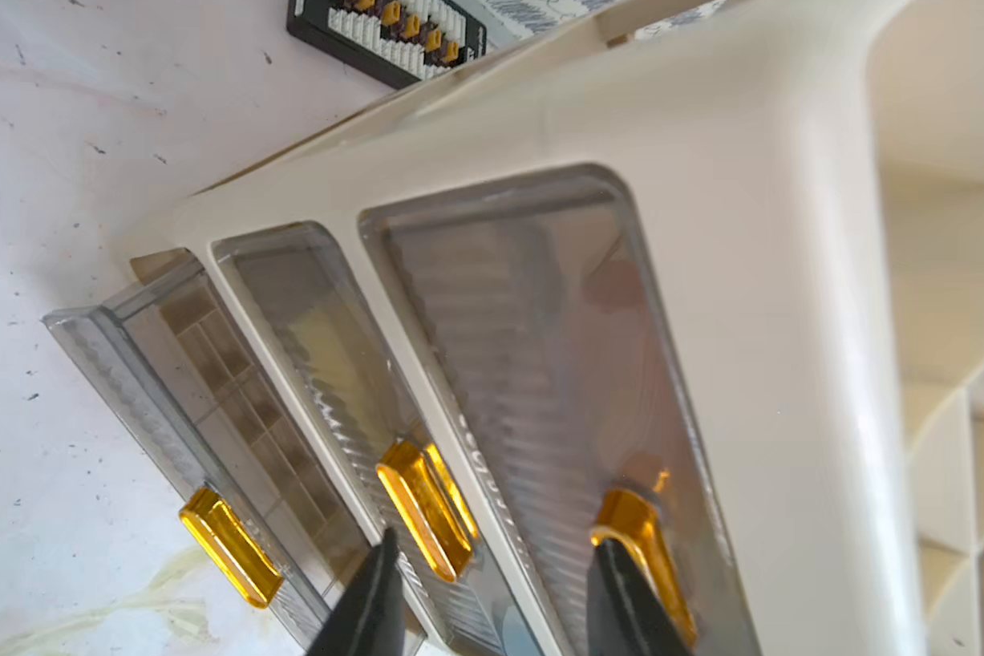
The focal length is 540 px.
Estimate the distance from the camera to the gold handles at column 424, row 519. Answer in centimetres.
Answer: 16.1 centimeters
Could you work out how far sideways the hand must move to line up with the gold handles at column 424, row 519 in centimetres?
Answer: Left: 2.2 centimeters
